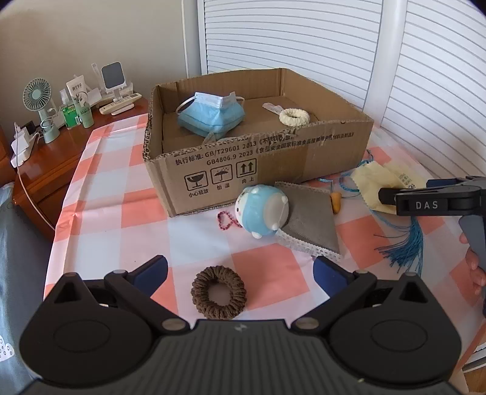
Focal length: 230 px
(1) Is the blue-and-white plush toy narrow enough for gripper fingers that max out at 3 cm?
A) Yes
B) No
Solution: B) No
(2) Could you check if the pink-and-white checked cloth at (114, 222) is to the left or right of the blue face mask in this image?
A) right
B) left
Solution: B) left
(3) Which way, up or down in the image, would the blue face mask have to slide to end up at the blue-and-white plush toy?
A) down
B) up
Solution: A) down
(4) Picture-wise, is the cream scrunchie at (291, 117) up or down from the pink-and-white checked cloth at (114, 222)?
A) down
B) up
Solution: B) up
(5) Looking at the pink-and-white checked cloth at (114, 222), would the cream scrunchie at (291, 117) have to come closer to the camera or go farther from it to end up there?
A) farther
B) closer
Solution: B) closer
(6) I need the blue-and-white plush toy at the pink-and-white checked cloth at (114, 222). Do I move it left or right in the picture?
A) right
B) left
Solution: B) left
